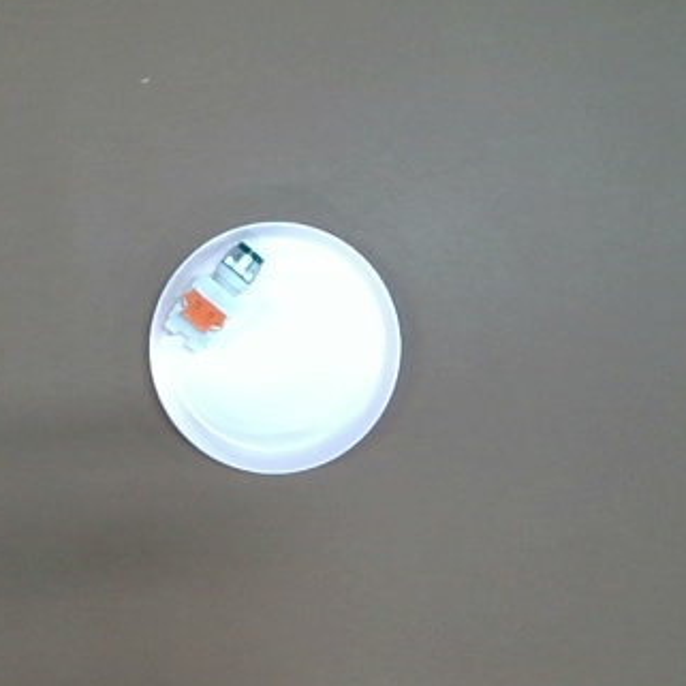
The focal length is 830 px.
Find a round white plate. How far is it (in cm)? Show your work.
Pixel: (285, 390)
Edge pixels: (150, 348), (400, 348)
Size in the image = 400 - 150 = 250 px
True size: about 18.4 cm
Distance from the camera = focal length * true size / size in the image = 830 * 18.4 / 250 = 61.1 cm
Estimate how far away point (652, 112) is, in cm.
59.3
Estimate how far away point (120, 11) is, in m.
0.590
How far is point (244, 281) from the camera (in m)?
0.597
